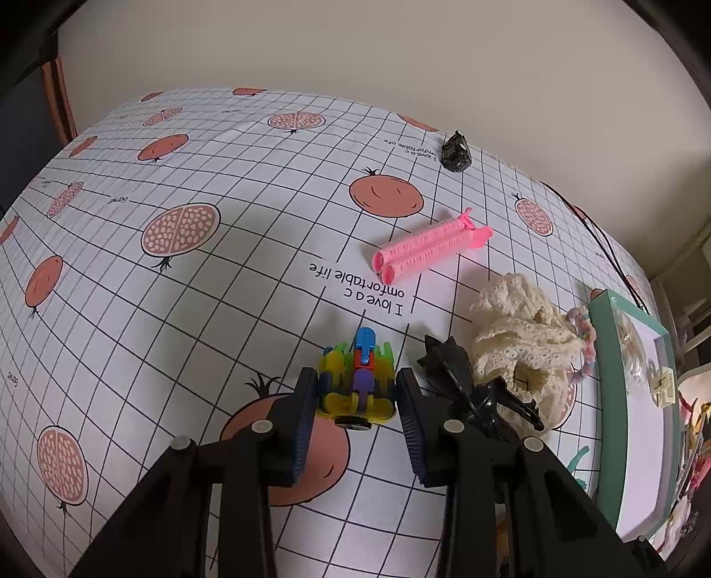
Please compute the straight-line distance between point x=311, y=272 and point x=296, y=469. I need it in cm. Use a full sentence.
The 3D distance between point x=311, y=272 and point x=296, y=469 comes to 13.4 centimetres.

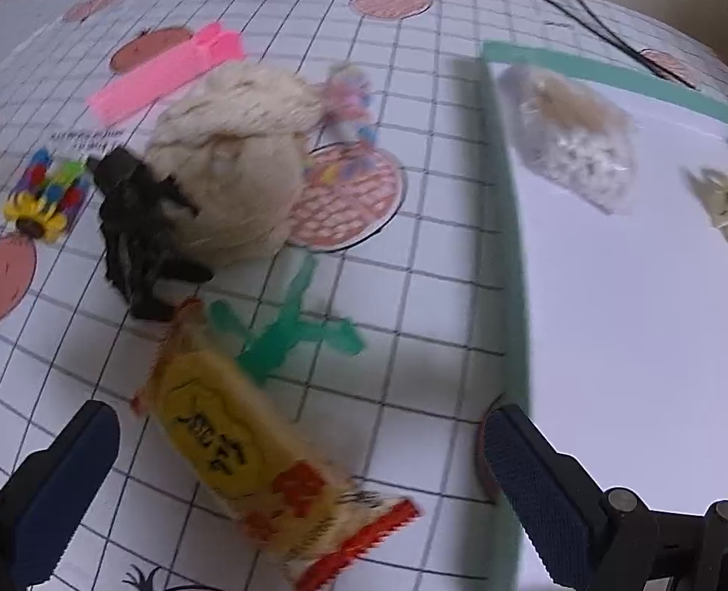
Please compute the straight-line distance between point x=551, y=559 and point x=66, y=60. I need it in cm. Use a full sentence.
The 3D distance between point x=551, y=559 and point x=66, y=60 comes to 44.8 centimetres.

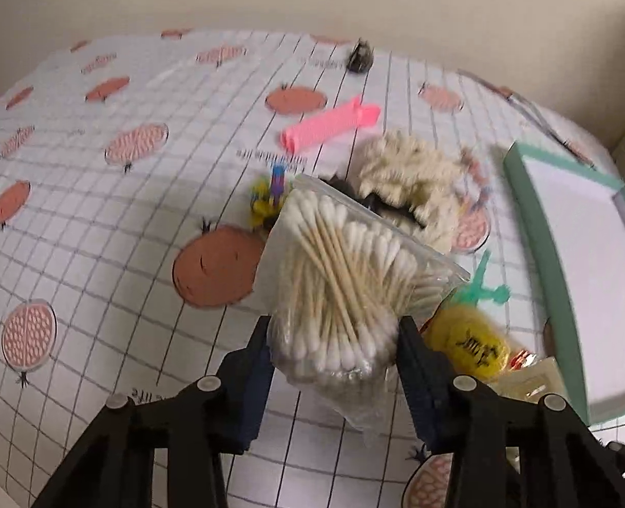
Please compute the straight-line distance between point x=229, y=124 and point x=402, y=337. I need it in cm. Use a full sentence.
The 3D distance between point x=229, y=124 and point x=402, y=337 comes to 28.1 centimetres.

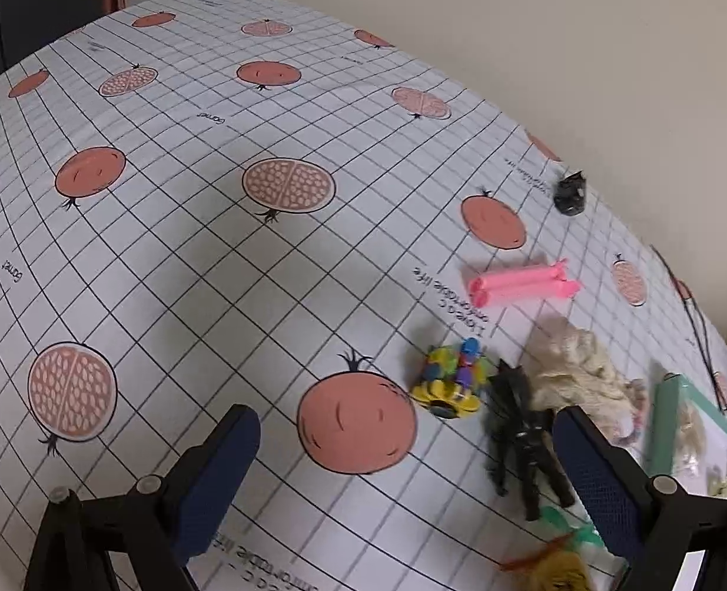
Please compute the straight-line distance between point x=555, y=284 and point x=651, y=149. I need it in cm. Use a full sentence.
The 3D distance between point x=555, y=284 and point x=651, y=149 comes to 31.2 centimetres.

